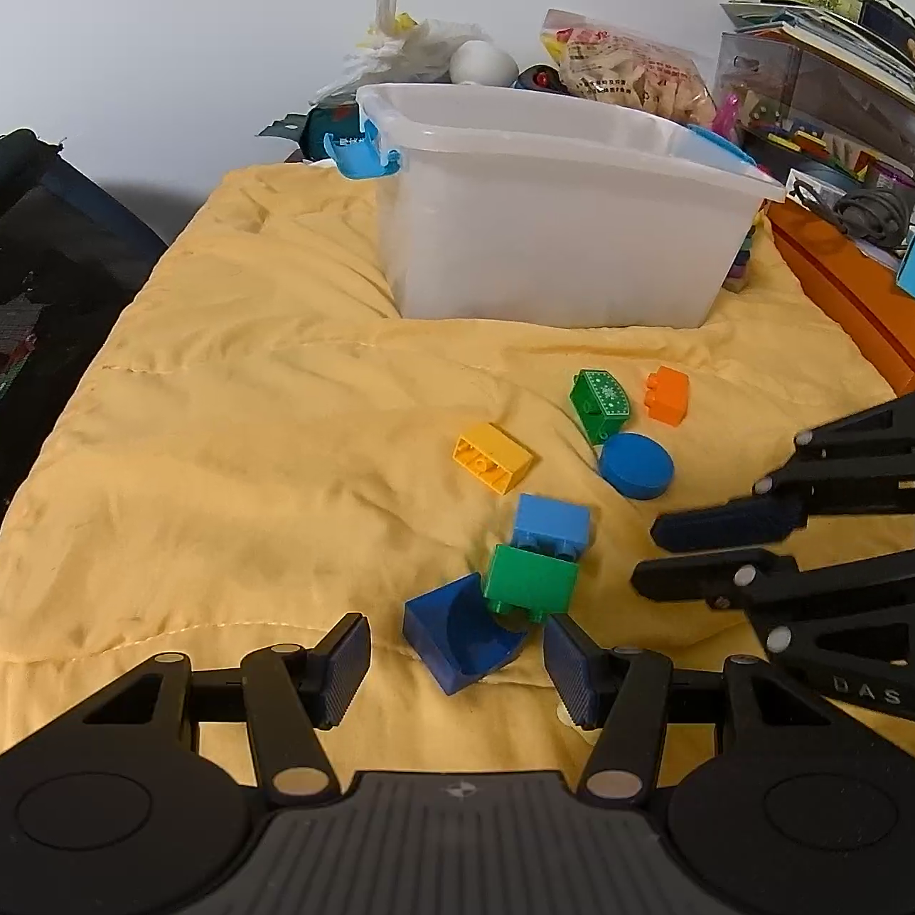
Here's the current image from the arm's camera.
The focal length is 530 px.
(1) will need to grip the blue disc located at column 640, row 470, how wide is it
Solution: 3.7 centimeters
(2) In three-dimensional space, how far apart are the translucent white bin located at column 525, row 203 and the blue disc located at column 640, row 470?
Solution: 15.0 centimeters
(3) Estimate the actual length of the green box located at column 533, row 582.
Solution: 3.0 centimeters
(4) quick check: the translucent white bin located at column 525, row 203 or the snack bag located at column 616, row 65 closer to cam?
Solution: the translucent white bin
